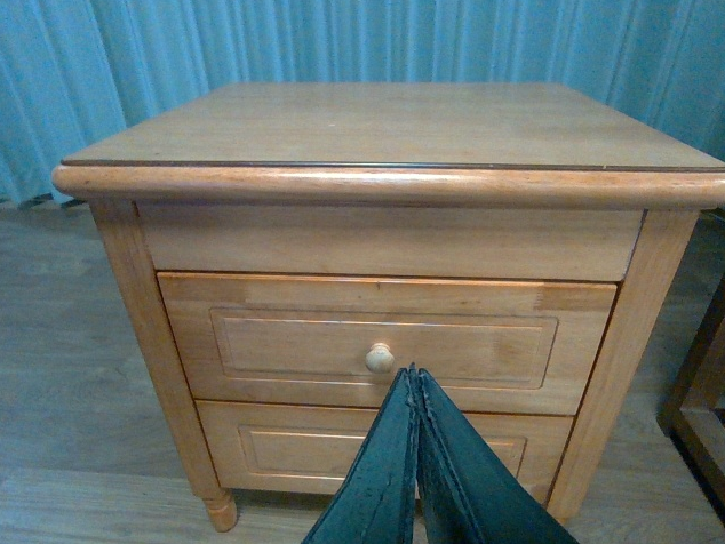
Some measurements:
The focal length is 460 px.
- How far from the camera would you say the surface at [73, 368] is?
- Roughly 0.903 metres.
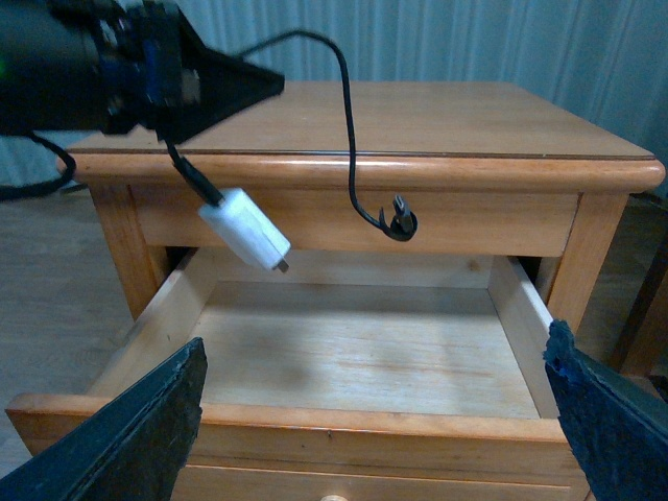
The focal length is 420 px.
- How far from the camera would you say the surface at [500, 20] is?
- Roughly 1.171 metres.
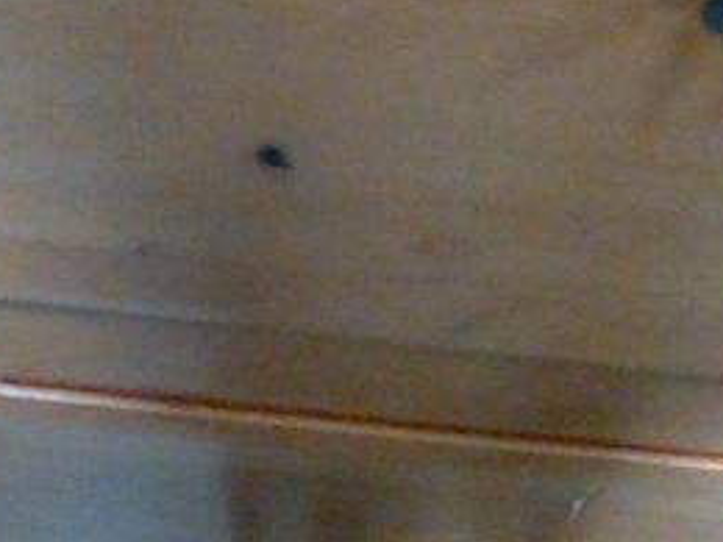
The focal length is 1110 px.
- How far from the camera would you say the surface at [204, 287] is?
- Roughly 0.061 metres.
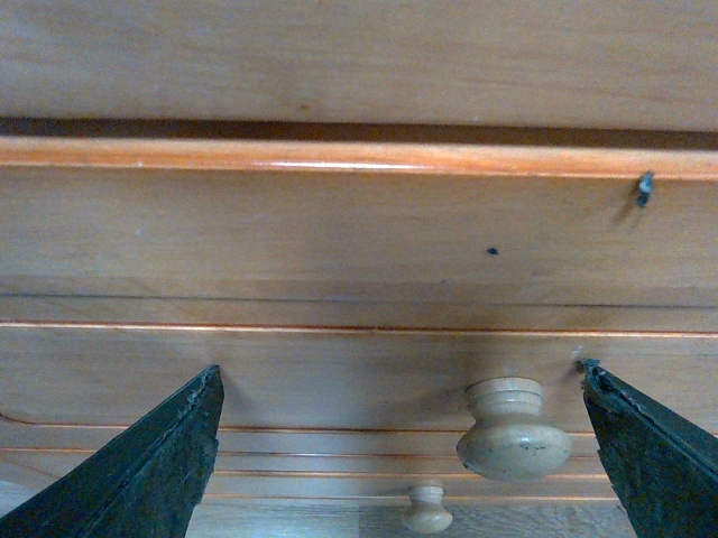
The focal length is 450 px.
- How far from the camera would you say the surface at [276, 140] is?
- Roughly 0.055 metres.
